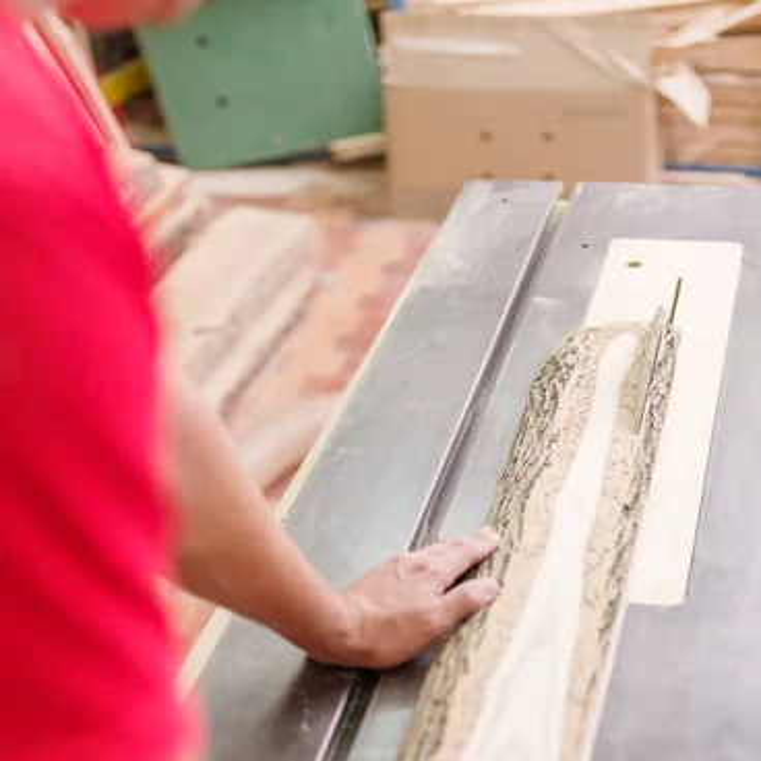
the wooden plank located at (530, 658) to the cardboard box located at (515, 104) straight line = 2.72 m
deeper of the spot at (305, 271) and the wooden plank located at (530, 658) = the spot at (305, 271)
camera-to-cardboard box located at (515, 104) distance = 4.13 m
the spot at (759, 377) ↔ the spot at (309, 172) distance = 2.96 m
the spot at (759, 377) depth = 2.03 m
